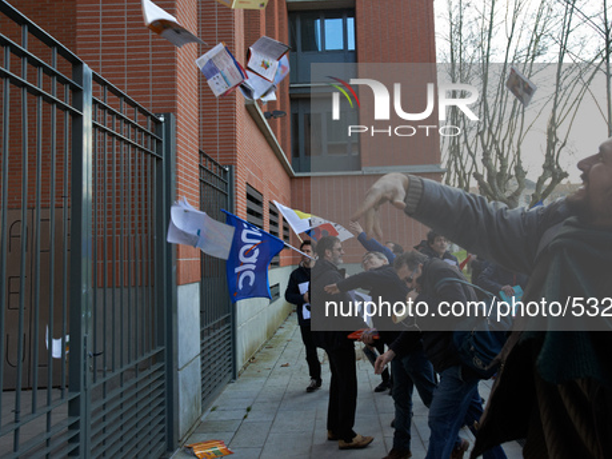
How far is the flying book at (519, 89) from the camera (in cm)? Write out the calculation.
Endpoints: (509, 71), (533, 95)
Real span ≈ 19.7 cm
Span in the image = sqrt((533 - 509)^2 + (95 - 71)^2) = 34 px
Focal length ≈ 640 px
Distance = focal length * real span / span in the image = 640 * 19.7 / 34 = 370.8 cm
